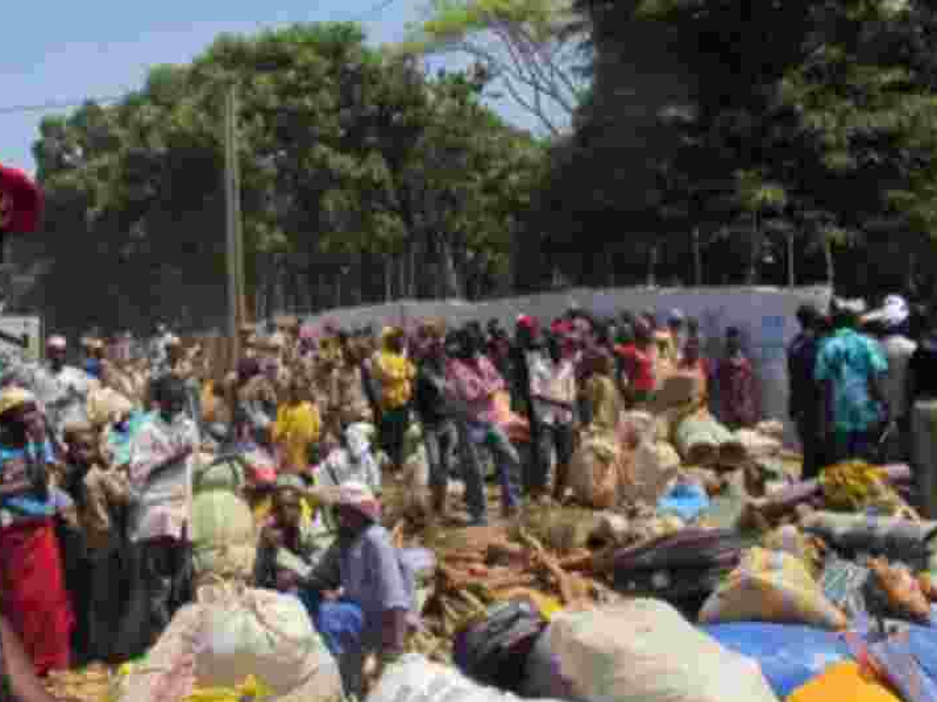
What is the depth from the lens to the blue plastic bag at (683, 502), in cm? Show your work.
Edge pixels: (658, 500), (710, 500)
Physical span parallel to the image plane ≈ 35.4 cm
Span in the image = 710 − 658 = 52 px
Focal length ≈ 1210 px
Distance from the camera = focal length × physical span ÷ span in the image = 1210 × 35.4 ÷ 52 = 823.7 cm
